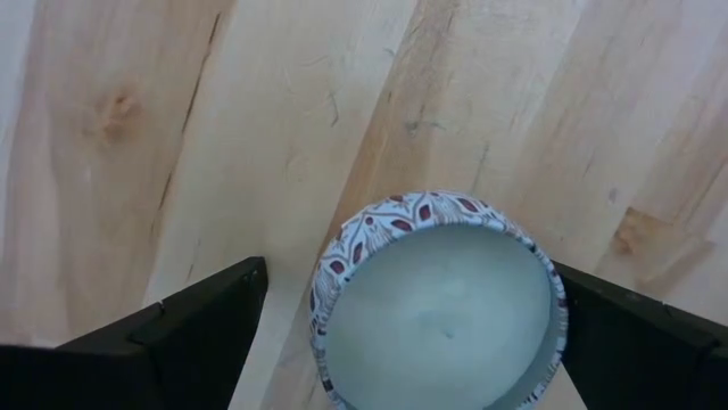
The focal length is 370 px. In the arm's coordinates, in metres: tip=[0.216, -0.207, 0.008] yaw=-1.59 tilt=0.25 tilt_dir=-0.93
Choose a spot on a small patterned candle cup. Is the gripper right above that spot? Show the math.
Small patterned candle cup: at (438, 297)
Spot straight below the gripper: (401, 273)
Error right in the picture ≈ 0.004 m
Error up in the picture ≈ 0.001 m
Picture right, in the arm's axes = (cos(yaw), sin(yaw)) = (cos(-1.59), sin(-1.59)) = (-0.019, -1.000)
Picture up, in the arm's axes = (-sin(yaw), cos(yaw)) = (1.000, -0.019)
Move = error right · picture right + error up · picture up = 0.004 · (-0.019, -1.000) + 0.001 · (1.000, -0.019) = (0.001, -0.004) m
Goal = tip + move = (0.216, -0.207) + (0.001, -0.004) = (0.217, -0.211) m
Length of the move = √(0.001² + (-0.004)²) = 0.004 m
Lined up (within 0.02 m)? 0.004 < 0.02, so yes
